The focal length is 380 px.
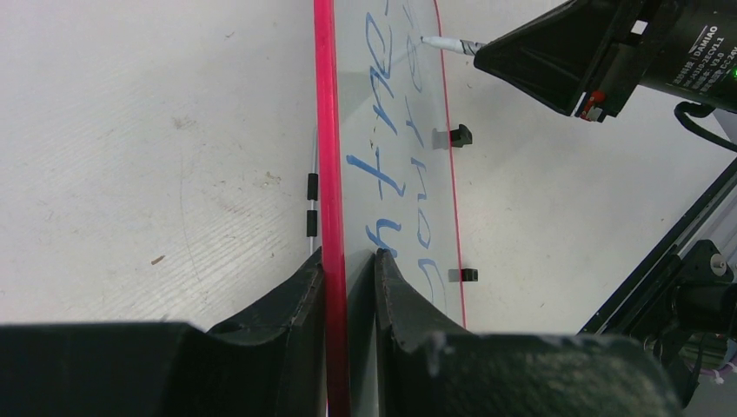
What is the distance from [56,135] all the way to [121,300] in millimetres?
156

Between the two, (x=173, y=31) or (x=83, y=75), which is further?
(x=173, y=31)

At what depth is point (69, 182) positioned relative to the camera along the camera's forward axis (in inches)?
12.78

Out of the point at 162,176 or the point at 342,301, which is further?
the point at 162,176

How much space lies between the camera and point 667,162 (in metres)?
0.518

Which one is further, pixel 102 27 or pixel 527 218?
pixel 527 218

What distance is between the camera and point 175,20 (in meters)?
0.364

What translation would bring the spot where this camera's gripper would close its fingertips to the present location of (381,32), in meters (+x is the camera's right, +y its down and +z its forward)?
(0.013, -0.110, 0.044)

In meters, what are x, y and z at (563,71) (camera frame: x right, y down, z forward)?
(0.126, -0.091, 0.238)

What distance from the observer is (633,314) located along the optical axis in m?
0.466

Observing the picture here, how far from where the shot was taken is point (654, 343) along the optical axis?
466 millimetres

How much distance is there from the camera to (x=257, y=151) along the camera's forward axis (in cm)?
37.1

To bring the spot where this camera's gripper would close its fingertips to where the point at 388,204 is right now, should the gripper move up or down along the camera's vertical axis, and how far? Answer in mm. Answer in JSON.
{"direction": "up", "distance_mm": 21}

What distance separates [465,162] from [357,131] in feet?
1.013

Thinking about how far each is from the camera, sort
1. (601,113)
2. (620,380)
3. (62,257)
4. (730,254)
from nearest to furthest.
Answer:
(620,380) < (601,113) < (62,257) < (730,254)

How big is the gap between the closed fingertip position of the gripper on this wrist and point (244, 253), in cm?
23.5

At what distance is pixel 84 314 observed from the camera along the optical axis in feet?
1.039

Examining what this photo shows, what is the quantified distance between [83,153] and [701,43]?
0.446 m

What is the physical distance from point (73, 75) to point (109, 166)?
3.52 inches

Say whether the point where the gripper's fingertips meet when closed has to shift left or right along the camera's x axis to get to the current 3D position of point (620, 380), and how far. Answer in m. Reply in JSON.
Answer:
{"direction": "right", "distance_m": 0.027}

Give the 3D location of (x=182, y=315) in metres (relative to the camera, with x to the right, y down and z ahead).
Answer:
(-0.166, 0.092, 0.336)

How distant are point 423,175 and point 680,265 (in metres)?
0.451

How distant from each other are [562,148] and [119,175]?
1.612 ft

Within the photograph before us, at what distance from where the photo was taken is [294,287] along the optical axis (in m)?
0.099

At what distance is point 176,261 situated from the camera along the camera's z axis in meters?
0.340

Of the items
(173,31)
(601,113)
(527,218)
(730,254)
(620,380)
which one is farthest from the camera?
(730,254)

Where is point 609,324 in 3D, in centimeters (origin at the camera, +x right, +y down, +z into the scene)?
(29.9, 13.6, 45.7)
